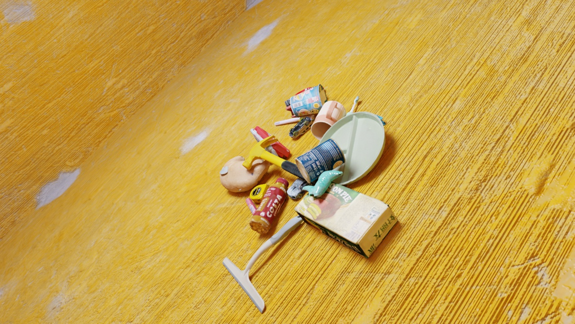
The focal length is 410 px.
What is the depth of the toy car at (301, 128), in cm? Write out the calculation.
Edge pixels: (313, 115), (291, 137)
Physical size across the view: about 10.7 cm
Size in pixels = sqrt((313 - 291)^2 + (137 - 115)^2) = 31 px
Distance = focal length * physical size / size in pixels = 410 * 10.7 / 31 = 141.5 cm
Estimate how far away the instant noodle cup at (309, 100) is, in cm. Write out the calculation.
Edge pixels: (288, 105), (326, 93)
Physical size across the view: about 13.2 cm
Size in pixels = sqrt((326 - 288)^2 + (105 - 93)^2) = 40 px
Distance = focal length * physical size / size in pixels = 410 * 13.2 / 40 = 135.3 cm
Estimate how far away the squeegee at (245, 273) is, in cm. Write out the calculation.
Edge pixels: (232, 276), (303, 221)
Physical size across the view: about 22.8 cm
Size in pixels = sqrt((303 - 232)^2 + (276 - 221)^2) = 90 px
Distance = focal length * physical size / size in pixels = 410 * 22.8 / 90 = 103.9 cm
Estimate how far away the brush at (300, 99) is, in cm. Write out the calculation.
Edge pixels: (285, 108), (317, 86)
Physical size across the view: about 13.5 cm
Size in pixels = sqrt((317 - 285)^2 + (108 - 86)^2) = 39 px
Distance = focal length * physical size / size in pixels = 410 * 13.5 / 39 = 141.9 cm
